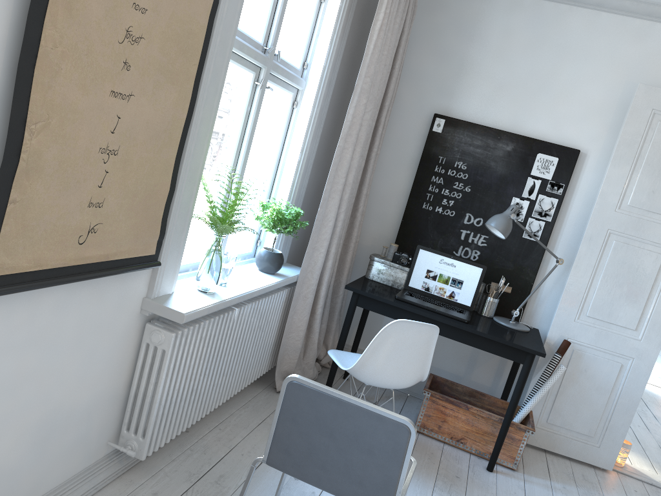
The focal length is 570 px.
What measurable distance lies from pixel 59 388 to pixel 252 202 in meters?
1.54

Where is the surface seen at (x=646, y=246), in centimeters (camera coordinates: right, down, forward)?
(192, -7, 347)

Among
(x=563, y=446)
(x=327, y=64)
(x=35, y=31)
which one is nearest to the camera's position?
(x=35, y=31)

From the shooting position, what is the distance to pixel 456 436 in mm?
3411

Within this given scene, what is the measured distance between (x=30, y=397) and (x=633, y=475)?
366 cm

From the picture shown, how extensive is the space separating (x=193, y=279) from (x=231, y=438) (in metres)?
0.83

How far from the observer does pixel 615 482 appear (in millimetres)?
3585

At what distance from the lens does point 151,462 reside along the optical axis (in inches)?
96.2

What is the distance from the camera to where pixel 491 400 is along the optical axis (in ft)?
11.9

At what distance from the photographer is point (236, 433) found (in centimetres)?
288

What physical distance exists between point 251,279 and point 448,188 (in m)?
1.63

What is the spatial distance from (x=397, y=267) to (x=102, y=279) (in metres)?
2.12

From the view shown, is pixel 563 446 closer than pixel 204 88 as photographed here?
No

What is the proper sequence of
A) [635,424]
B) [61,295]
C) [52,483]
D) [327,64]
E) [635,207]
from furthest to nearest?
[635,424] → [635,207] → [327,64] → [52,483] → [61,295]

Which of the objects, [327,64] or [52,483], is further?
[327,64]

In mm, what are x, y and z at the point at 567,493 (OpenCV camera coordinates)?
(1343, 1331, 3250)

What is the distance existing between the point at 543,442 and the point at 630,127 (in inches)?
80.0

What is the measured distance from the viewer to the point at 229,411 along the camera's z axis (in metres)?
3.08

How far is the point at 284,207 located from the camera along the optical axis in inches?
121

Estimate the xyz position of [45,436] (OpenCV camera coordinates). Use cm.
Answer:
(-93, 58, 186)

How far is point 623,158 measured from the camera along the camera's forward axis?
3416 mm

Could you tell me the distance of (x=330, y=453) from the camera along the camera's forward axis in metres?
1.75

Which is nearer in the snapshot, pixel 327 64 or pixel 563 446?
pixel 327 64
